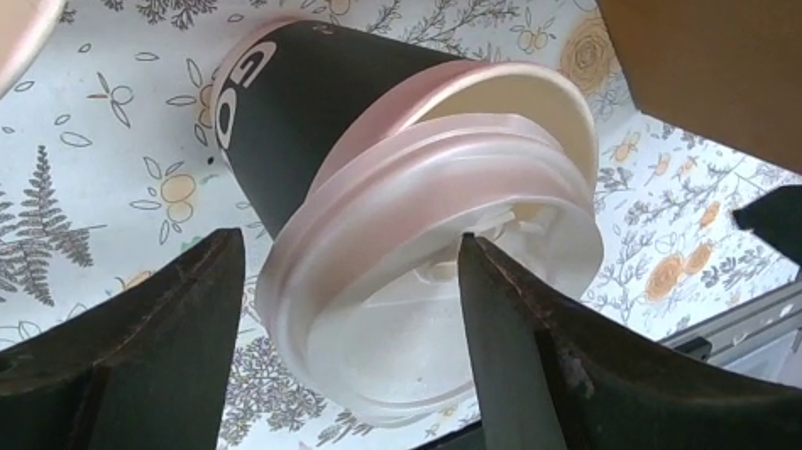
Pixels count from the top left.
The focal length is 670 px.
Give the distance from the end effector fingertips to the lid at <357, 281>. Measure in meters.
0.014 m
